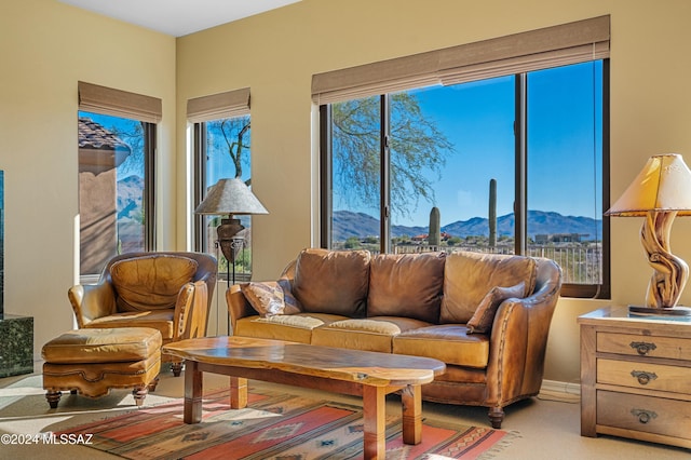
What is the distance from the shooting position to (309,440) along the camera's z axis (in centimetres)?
311

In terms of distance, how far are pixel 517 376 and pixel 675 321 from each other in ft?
2.87

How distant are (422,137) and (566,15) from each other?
51.9 inches

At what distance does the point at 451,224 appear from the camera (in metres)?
4.68

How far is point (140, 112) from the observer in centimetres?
591

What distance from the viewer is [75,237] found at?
539 cm

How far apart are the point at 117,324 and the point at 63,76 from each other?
93.4 inches

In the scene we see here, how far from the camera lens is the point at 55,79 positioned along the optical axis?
5.29 meters

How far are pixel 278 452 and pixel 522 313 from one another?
4.92 ft

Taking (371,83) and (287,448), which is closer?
(287,448)

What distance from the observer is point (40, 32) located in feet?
17.0

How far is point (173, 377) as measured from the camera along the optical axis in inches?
178

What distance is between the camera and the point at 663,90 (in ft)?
12.2

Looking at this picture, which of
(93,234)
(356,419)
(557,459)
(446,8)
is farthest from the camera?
(93,234)

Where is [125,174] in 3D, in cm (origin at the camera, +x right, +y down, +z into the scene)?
(-208, -53, 594)

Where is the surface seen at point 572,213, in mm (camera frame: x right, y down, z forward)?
(1501, -111, 4148)

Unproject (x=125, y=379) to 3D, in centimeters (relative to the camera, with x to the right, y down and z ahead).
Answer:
(-128, 87, 366)

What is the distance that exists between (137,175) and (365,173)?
7.69 feet

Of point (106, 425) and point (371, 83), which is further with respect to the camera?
point (371, 83)

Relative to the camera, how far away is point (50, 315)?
5.21 meters

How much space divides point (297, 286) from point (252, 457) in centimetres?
196

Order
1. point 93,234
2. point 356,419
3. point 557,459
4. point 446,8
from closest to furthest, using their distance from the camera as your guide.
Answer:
point 557,459 < point 356,419 < point 446,8 < point 93,234

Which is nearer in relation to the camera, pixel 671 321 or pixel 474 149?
pixel 671 321
